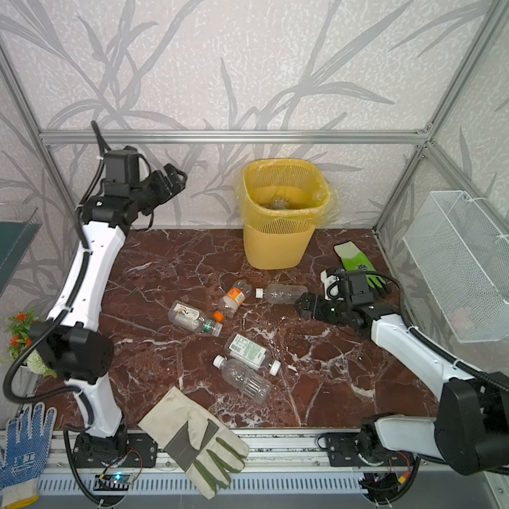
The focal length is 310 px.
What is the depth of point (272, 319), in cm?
98.9
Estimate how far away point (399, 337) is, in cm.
55.4
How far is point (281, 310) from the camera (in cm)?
100.3
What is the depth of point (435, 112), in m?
0.928
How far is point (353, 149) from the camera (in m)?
1.036
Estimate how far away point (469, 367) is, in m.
0.453
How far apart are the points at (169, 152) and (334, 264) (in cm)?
69.9
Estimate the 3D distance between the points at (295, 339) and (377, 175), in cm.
66.0
